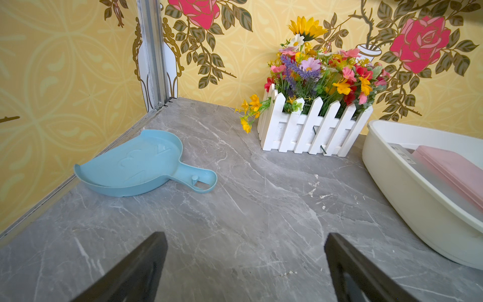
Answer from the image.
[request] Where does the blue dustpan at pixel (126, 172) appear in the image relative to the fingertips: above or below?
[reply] In the image, the blue dustpan at pixel (126, 172) is above the fingertips.
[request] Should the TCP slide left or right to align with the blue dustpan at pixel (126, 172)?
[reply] The answer is left.
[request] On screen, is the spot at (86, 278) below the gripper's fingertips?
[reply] Yes.
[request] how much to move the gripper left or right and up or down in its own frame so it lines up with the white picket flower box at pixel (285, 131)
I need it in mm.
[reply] Shift 87 millimetres right and 40 millimetres down.
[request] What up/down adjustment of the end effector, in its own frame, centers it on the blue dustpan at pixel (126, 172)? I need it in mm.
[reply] Move 64 millimetres down.
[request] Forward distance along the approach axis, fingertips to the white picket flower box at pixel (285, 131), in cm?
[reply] 25.4 centimetres or so.
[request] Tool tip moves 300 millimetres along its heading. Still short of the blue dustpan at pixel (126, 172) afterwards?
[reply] no
